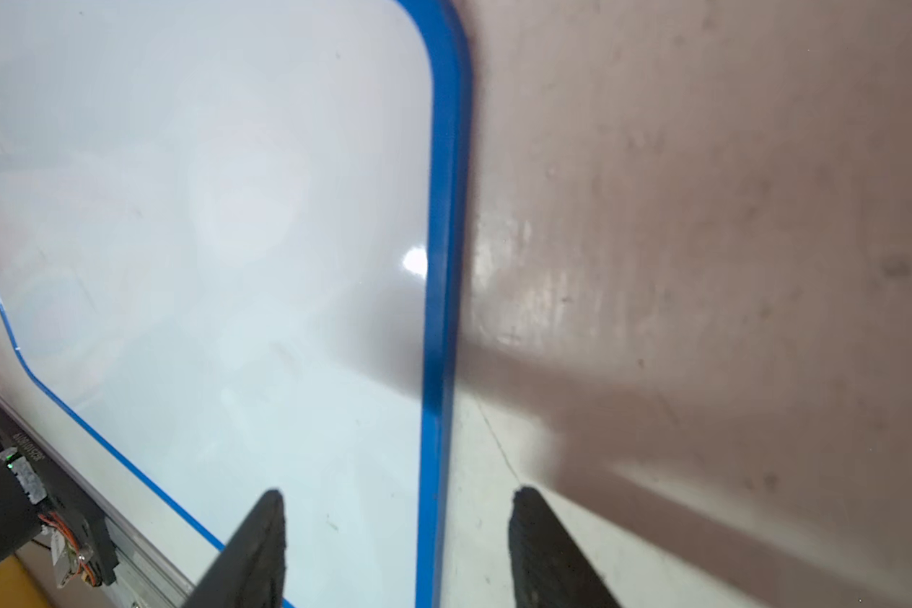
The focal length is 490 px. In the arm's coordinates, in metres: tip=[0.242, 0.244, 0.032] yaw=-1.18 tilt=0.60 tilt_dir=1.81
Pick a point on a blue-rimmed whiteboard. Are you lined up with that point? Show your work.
Blue-rimmed whiteboard: at (199, 123)
Spot straight below the gripper: (469, 433)
Error right in the picture: about -0.077 m
Error up in the picture: about 0.062 m
Picture right, in the arm's axes = (cos(yaw), sin(yaw)) = (cos(-1.18), sin(-1.18)) = (0.381, -0.925)
Picture up, in the arm's axes = (-sin(yaw), cos(yaw)) = (0.925, 0.381)
Move = error right * picture right + error up * picture up = -0.077 * (0.381, -0.925) + 0.062 * (0.925, 0.381) = (0.028, 0.095) m
New position = tip + move = (0.242, 0.244) + (0.028, 0.095) = (0.270, 0.339) m
Length of the move = sqrt(0.028^2 + 0.095^2) = 0.099 m
Lined up (within 0.02 m)? 0.099 >= 0.02, so no
